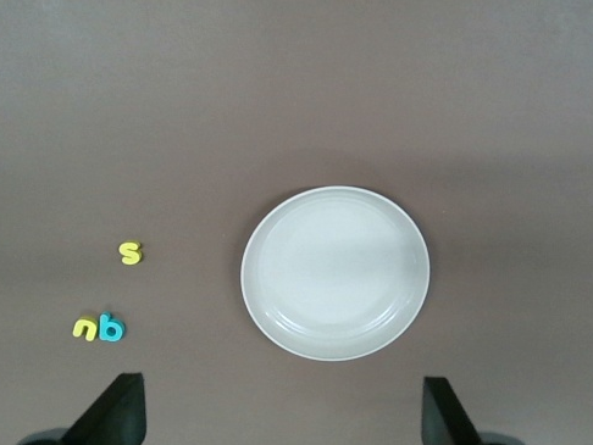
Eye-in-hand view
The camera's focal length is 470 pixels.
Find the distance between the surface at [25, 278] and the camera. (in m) 0.517 metres
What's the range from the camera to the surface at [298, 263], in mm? 508 millimetres
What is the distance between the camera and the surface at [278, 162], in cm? 48.1 centimetres
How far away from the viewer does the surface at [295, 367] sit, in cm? 55.0 centimetres
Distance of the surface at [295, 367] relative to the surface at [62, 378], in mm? 267 millimetres
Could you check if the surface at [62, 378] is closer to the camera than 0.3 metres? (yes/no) no
